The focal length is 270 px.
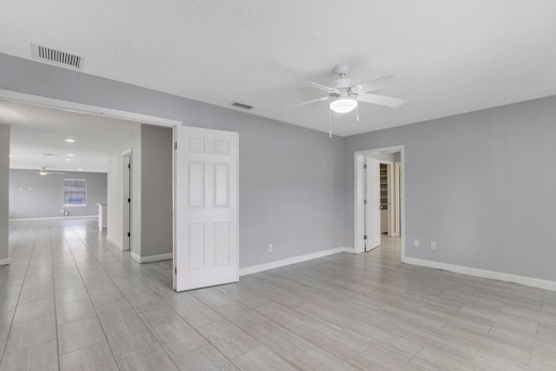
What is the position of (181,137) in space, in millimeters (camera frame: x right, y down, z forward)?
(-1197, -601, 3592)

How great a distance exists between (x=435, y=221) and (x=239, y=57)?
3889 mm

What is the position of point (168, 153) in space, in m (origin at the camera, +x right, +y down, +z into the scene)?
(-2.12, -0.61, 5.56)

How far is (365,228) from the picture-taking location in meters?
5.62

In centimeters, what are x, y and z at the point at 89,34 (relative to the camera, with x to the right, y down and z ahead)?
(-150, -120, 237)

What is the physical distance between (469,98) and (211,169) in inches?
141

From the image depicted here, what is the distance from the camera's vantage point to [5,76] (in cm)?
270

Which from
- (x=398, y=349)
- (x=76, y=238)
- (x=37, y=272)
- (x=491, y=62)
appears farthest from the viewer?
(x=76, y=238)

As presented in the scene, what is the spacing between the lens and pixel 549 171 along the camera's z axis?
10.5ft

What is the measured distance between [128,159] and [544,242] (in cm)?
757

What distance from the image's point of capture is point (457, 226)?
4036 millimetres

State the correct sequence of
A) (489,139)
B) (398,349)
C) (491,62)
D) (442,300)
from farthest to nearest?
(489,139) > (442,300) > (491,62) > (398,349)

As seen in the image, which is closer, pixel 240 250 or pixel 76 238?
pixel 240 250

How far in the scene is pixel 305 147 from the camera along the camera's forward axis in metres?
5.17

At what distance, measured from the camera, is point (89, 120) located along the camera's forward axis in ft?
16.5

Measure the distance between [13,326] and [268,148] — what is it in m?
3.59

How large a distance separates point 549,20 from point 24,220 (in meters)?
18.3

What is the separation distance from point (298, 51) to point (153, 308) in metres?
3.02

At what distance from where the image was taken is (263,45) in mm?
2385

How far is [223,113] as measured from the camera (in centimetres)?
410

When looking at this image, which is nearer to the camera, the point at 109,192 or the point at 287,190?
the point at 287,190

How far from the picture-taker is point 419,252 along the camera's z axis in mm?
4482

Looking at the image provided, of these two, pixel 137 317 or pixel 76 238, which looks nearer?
pixel 137 317
